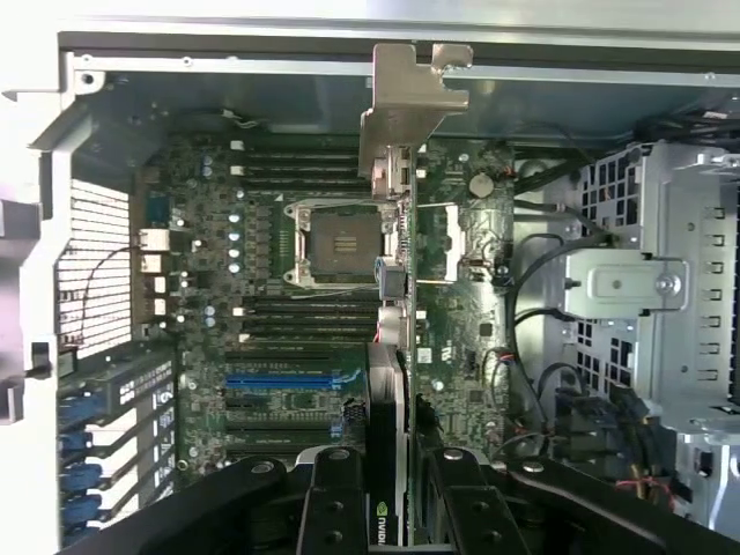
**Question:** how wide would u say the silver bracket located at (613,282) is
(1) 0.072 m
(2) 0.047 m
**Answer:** 2

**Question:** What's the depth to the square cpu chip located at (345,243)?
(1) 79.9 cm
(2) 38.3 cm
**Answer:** 2

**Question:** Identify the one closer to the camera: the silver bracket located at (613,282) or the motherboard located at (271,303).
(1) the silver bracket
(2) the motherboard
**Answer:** 1

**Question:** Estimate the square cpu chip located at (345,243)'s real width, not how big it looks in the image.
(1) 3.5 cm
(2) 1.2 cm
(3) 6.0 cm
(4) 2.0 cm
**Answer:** 3

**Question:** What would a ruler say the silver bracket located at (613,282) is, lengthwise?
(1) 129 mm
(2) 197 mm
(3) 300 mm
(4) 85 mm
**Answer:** 4

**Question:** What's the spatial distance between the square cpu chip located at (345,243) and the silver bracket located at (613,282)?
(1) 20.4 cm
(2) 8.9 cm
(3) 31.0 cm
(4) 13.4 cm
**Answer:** 1

